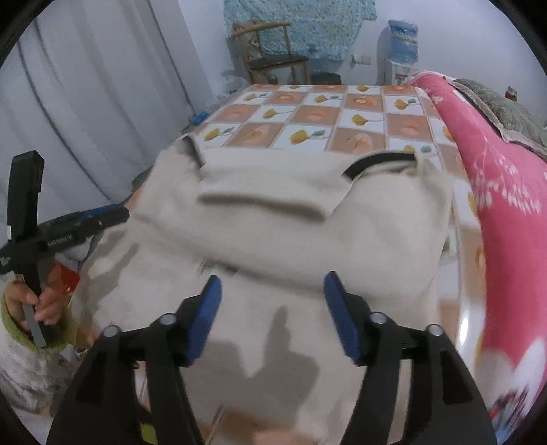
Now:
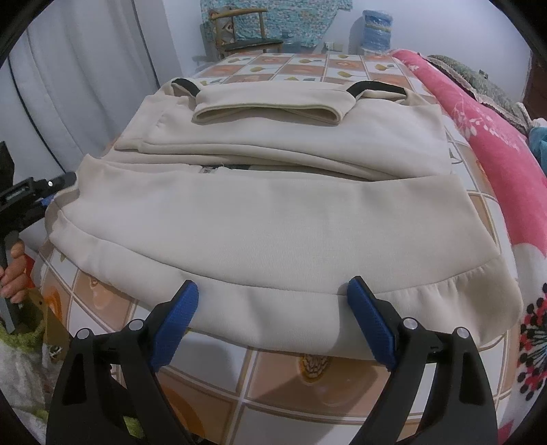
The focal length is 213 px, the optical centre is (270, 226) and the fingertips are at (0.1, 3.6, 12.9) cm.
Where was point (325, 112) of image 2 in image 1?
[311, 211]
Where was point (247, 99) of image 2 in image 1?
[241, 186]
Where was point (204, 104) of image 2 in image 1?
[205, 184]
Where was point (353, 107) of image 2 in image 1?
[346, 196]
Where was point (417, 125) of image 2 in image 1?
[417, 209]
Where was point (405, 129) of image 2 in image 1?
[393, 227]
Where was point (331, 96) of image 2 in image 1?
[323, 183]
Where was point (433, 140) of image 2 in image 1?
[429, 233]
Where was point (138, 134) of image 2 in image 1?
[151, 208]
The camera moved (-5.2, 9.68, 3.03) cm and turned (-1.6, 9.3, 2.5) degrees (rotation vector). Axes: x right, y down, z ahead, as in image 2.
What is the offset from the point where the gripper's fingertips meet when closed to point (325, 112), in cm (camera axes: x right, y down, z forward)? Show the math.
In image 1: (311, 211)
Lens distortion: too large to triangulate
Depth by eye ≈ 20.5 cm
Right of the camera ≈ 6.1 cm
Down from the camera ≈ -12.7 cm
From the fingertips = (right, down, depth) - fingertips = (6.1, -12.7, 20.5) - (0.1, 3.6, 12.9) = (6.0, -16.3, 7.6) cm
Between the fingers? no
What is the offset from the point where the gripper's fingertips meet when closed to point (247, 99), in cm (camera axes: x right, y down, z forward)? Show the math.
In image 1: (241, 186)
Lens distortion: too large to triangulate
Depth by eye ≈ 22.1 cm
Right of the camera ≈ -2.7 cm
Down from the camera ≈ -15.2 cm
From the fingertips = (right, down, depth) - fingertips = (-2.7, -15.2, 22.1) - (0.1, 3.6, 12.9) = (-2.8, -18.8, 9.2) cm
Between the fingers? no
